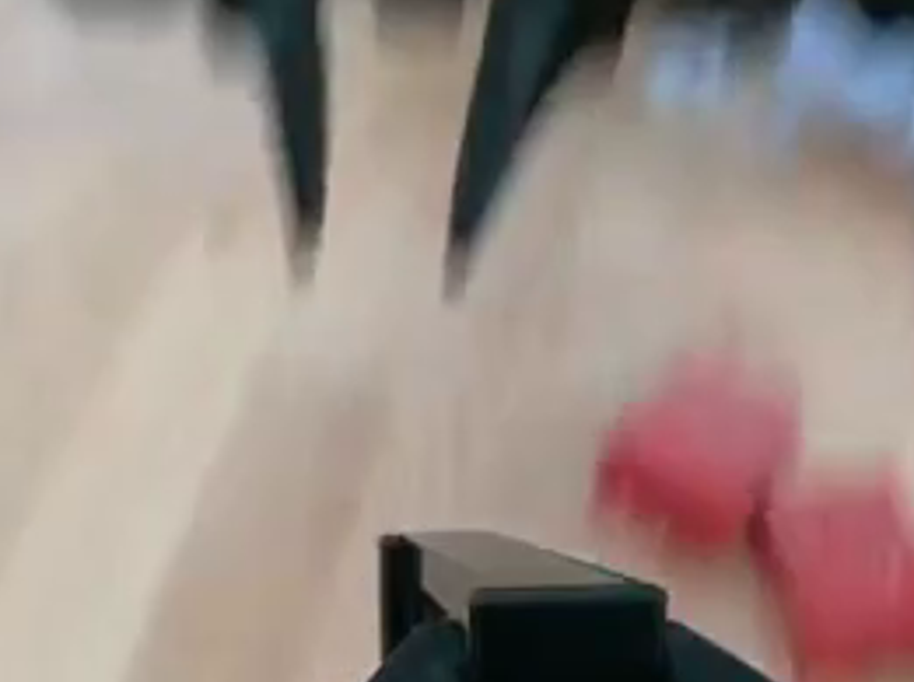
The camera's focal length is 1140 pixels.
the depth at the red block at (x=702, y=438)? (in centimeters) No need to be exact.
36

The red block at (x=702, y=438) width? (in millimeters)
50

